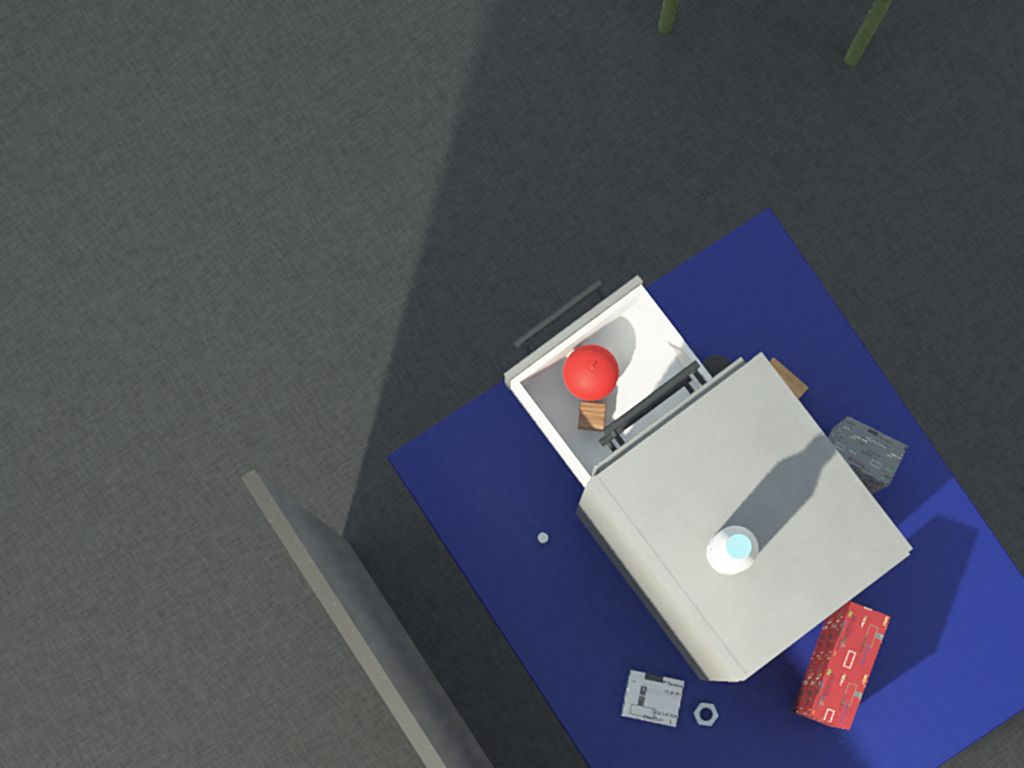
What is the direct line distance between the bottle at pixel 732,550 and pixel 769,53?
Straight-line distance, the bottle at pixel 732,550 to pixel 769,53: 1.94 meters.
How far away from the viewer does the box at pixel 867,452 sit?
The distance from the camera to the box at pixel 867,452 is 3.11 meters.
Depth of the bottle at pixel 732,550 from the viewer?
The camera is separated from the bottle at pixel 732,550 by 2.58 meters.
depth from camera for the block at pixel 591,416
From the viewpoint of this photo, the block at pixel 591,416 is 3.09 meters away.
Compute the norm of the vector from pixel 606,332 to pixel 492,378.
The segment joining pixel 606,332 and pixel 492,378 has a length of 1.09 meters.
